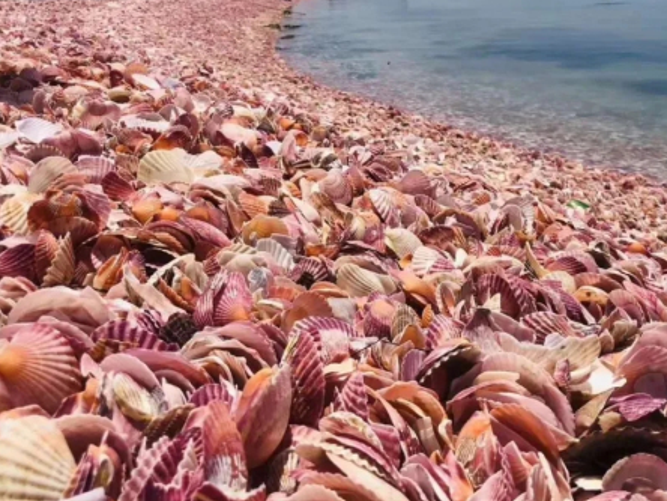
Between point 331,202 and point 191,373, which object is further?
point 331,202

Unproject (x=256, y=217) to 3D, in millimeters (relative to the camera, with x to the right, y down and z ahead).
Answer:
(-326, -141, 3085)

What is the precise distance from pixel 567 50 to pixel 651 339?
20051mm

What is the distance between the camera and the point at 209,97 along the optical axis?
21.8 ft

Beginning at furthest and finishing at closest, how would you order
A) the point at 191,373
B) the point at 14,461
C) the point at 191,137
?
the point at 191,137, the point at 191,373, the point at 14,461

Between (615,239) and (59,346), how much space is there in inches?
153

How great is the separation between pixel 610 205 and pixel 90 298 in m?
5.68

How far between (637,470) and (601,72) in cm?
1620

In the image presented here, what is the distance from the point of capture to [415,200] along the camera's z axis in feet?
13.0

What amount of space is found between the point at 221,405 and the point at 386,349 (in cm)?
67

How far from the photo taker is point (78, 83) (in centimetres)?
558

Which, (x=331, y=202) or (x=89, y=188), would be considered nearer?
(x=89, y=188)

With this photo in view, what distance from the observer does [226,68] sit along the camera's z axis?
40.4ft

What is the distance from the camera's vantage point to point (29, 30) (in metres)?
8.66

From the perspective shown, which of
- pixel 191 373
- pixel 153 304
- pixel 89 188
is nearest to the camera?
pixel 191 373

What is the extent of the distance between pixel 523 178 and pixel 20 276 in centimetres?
563

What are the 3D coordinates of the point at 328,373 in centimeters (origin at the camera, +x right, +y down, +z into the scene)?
(-1, 33, 197)

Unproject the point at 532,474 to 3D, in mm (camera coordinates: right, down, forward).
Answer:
(448, 504, 1625)

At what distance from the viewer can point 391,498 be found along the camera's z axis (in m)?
1.50

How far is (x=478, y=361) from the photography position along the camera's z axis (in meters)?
2.06

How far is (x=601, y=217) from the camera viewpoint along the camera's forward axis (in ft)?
20.0

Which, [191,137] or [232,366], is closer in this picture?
[232,366]

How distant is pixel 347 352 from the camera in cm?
214
